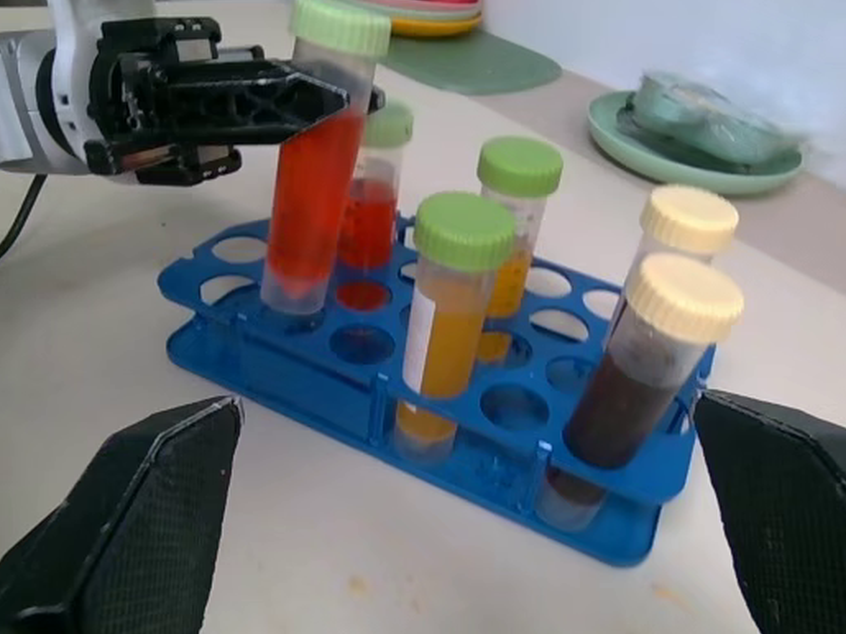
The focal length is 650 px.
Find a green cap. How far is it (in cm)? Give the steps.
Location: (465, 230)
Edges: (416, 224), (513, 240)
Size in pixels = sqrt((513 - 416)^2 + (240 - 224)^2) = 98 px
True size: about 3.3 cm
Distance from the camera = focal length * true size / size in pixels = 650 * 3.3 / 98 = 21.9 cm
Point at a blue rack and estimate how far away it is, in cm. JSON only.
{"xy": [326, 368], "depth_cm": 27.5}
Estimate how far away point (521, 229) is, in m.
0.276
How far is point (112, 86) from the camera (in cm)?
24.2
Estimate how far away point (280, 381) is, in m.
0.290
